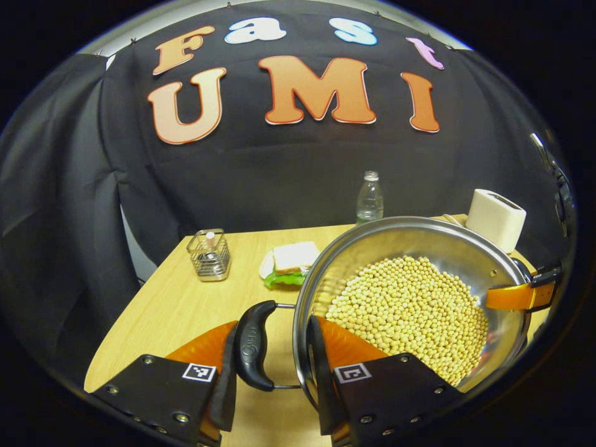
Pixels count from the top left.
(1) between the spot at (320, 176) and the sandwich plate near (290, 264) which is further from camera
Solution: the spot at (320, 176)
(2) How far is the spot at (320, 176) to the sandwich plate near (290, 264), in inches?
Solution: roughly 14.9 in
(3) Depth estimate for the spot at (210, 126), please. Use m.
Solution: roughly 0.531 m
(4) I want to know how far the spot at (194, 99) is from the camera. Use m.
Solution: roughly 0.468 m
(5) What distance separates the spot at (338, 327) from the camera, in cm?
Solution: roughly 12.0 cm
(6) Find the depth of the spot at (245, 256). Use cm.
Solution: roughly 50.3 cm
